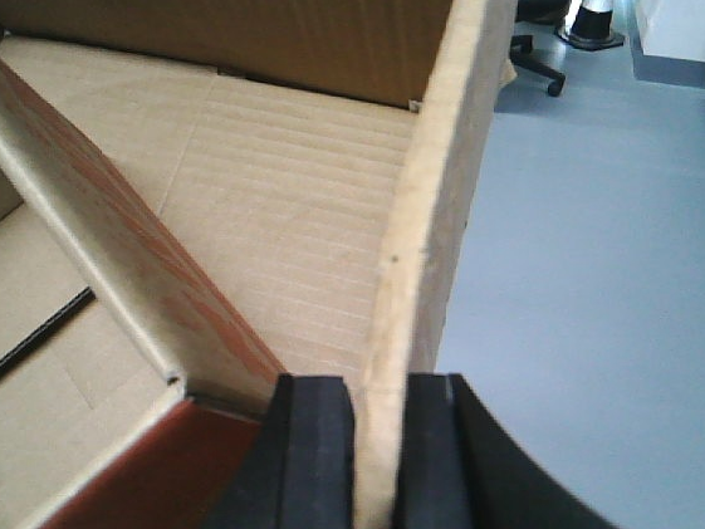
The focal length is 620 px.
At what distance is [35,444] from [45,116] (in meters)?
0.143

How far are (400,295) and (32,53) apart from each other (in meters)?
0.345

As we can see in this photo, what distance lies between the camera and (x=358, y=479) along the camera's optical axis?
0.095 metres

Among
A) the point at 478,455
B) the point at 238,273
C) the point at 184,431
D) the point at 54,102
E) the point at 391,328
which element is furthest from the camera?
the point at 54,102

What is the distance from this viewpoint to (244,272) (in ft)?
0.945

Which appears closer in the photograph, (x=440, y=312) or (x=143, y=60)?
(x=440, y=312)

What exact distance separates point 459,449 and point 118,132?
11.49 inches

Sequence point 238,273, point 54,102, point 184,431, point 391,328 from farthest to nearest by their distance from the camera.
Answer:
point 54,102, point 238,273, point 184,431, point 391,328

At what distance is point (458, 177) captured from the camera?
150 mm

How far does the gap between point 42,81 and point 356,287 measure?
213 millimetres

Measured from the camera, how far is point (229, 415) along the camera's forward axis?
15.3cm

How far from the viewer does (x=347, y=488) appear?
0.088 meters

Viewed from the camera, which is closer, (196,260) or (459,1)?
(459,1)

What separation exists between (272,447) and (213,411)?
5.8 centimetres

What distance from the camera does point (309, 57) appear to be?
0.301 metres

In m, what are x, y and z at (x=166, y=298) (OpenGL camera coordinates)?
(-0.050, -0.009, -0.171)

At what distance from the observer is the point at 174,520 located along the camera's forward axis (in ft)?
0.589

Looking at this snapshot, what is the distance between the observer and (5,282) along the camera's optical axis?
327 mm

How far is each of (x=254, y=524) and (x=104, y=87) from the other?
0.330 meters

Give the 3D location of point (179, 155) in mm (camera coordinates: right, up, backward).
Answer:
(-92, 58, -331)

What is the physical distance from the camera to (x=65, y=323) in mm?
303

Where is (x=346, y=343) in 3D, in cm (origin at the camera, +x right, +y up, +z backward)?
(-0.3, -3.8, -30.1)
